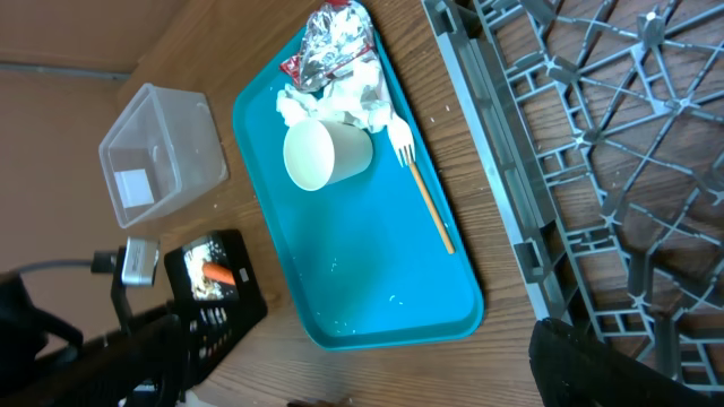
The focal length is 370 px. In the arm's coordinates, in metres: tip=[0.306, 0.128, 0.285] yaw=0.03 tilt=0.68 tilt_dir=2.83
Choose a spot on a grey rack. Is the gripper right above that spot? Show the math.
Grey rack: pixel (528, 187)
Where the gripper would land: (560, 187)
Gap right in the image ≈ -0.015 m
Gap up in the image ≈ 0.005 m
Image right, in the arm's axes = (cos(yaw), sin(yaw)) = (cos(0.03), sin(0.03)) = (1.000, 0.030)
Image up, in the arm's axes = (-sin(yaw), cos(yaw)) = (-0.030, 1.000)
Move = gap right × image right + gap up × image up = -0.015 × (1.000, 0.030) + 0.005 × (-0.030, 1.000) = (-0.015, 0.005) m
Target = tip + move = (0.306, 0.128) + (-0.015, 0.005) = (0.291, 0.133) m
Length of the move = √((-0.015)² + 0.005²) = 0.016 m
Lined up (within 0.02 m)? 0.016 < 0.02, so yes
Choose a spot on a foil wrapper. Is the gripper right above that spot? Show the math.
Foil wrapper: pixel (337, 40)
Where the gripper would land: (560, 187)
Gap right in the image ≈ -0.231 m
Gap up in the image ≈ 0.141 m
Image right, in the arm's axes = (cos(yaw), sin(yaw)) = (cos(0.03), sin(0.03)) = (1.000, 0.030)
Image up, in the arm's axes = (-sin(yaw), cos(yaw)) = (-0.030, 1.000)
Move = gap right × image right + gap up × image up = -0.231 × (1.000, 0.030) + 0.141 × (-0.030, 1.000) = (-0.235, 0.134) m
Target = tip + move = (0.306, 0.128) + (-0.235, 0.134) = (0.071, 0.262) m
Length of the move = √((-0.235)² + 0.134²) = 0.271 m
Lined up (within 0.02 m)? 0.271 ≥ 0.02, so no
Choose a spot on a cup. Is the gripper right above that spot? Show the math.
Cup: pixel (328, 146)
Where the gripper would land: (560, 187)
Gap right in the image ≈ -0.199 m
Gap up in the image ≈ 0.029 m
Image right, in the arm's axes = (cos(yaw), sin(yaw)) = (cos(0.03), sin(0.03)) = (1.000, 0.030)
Image up, in the arm's axes = (-sin(yaw), cos(yaw)) = (-0.030, 1.000)
Move = gap right × image right + gap up × image up = -0.199 × (1.000, 0.030) + 0.029 × (-0.030, 1.000) = (-0.200, 0.023) m
Target = tip + move = (0.306, 0.128) + (-0.200, 0.023) = (0.106, 0.151) m
Length of the move = √((-0.200)² + 0.023²) = 0.201 m
Lined up (within 0.02 m)? 0.201 ≥ 0.02, so no
